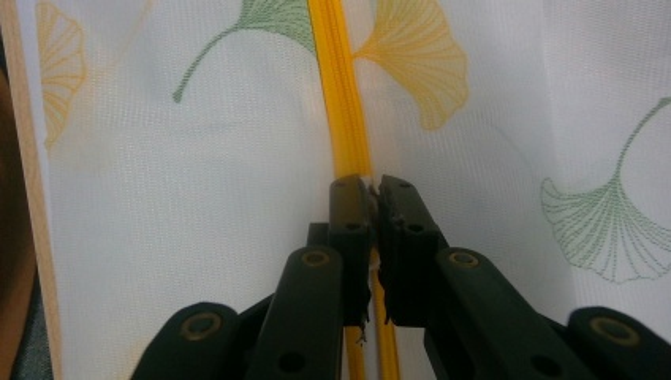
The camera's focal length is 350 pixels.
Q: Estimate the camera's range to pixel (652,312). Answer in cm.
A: Roughly 12.2 cm.
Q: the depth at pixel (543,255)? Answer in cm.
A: I'd say 12.0 cm.
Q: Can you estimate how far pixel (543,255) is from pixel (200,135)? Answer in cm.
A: Estimated: 12.5 cm.
